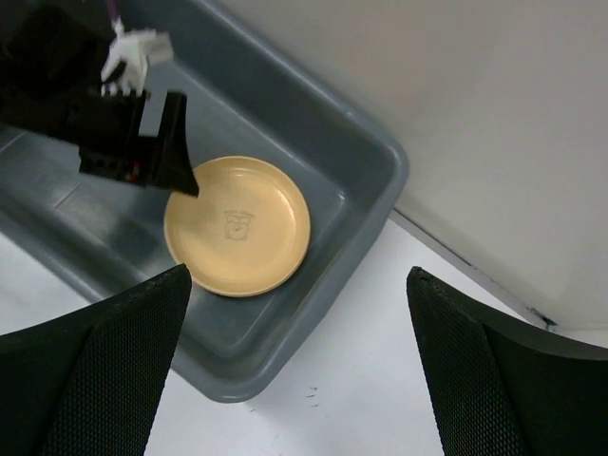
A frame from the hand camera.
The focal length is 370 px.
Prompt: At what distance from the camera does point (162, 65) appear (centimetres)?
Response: 59.5 centimetres.

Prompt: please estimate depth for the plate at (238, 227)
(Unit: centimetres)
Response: 54.2 centimetres.

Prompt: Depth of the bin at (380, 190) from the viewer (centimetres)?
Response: 48.7 centimetres.

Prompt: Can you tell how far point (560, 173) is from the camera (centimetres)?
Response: 39.2 centimetres.

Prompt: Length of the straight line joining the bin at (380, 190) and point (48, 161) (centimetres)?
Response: 46.2 centimetres.

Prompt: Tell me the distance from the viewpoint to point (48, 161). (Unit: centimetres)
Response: 51.8 centimetres.

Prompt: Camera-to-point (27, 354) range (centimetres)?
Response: 6.5 centimetres.

